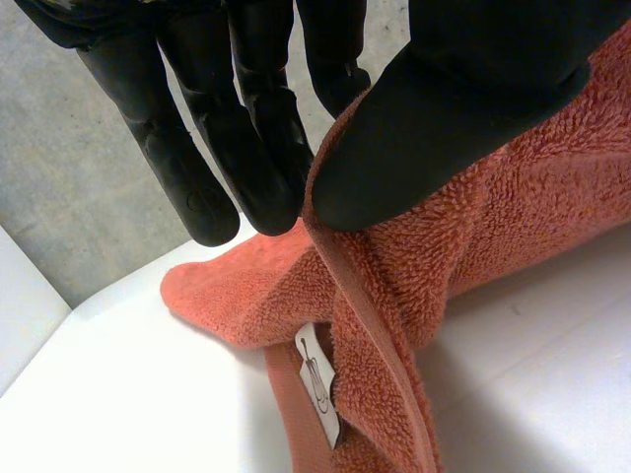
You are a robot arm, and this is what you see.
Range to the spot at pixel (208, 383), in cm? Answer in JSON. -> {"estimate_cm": 23.6}
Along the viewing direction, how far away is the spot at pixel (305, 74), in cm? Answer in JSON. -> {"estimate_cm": 61.8}
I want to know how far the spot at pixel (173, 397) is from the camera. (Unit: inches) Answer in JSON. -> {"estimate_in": 9.5}
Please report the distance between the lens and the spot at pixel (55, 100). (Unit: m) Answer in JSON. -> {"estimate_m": 0.546}
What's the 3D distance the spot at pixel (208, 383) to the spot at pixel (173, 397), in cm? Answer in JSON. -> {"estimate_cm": 2.7}
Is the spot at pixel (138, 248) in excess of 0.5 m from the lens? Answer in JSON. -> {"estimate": true}
